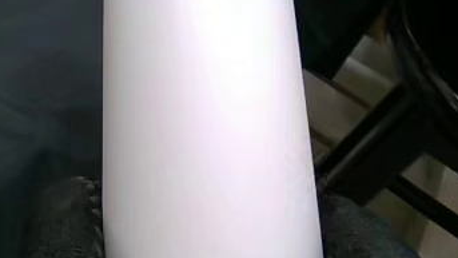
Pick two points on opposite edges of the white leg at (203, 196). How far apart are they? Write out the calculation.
Actual size: about 3.2 cm
Edges: (102, 198), (315, 194)
Size in pixels = sqrt((315 - 102)^2 + (198 - 194)^2) = 213 px
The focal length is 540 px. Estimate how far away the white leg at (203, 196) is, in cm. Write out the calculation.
Distance = focal length * actual size / size in pixels = 540 * 3.2 / 213 = 8.1 cm
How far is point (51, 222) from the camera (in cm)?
7.7
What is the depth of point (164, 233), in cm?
7.3
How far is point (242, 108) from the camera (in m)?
0.08
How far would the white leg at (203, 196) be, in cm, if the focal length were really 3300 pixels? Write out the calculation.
Distance = focal length * actual size / size in pixels = 3300 * 3.2 / 213 = 49.6 cm
